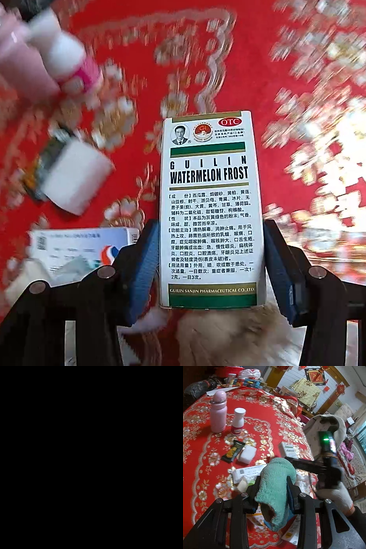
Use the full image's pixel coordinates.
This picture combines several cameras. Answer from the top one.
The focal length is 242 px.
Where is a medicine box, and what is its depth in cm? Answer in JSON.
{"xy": [213, 208], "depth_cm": 11.2}
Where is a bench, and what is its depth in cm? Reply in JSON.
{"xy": [342, 75], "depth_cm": 20.1}
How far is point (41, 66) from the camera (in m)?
0.232
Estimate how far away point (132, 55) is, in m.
0.268
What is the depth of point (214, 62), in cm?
23.4
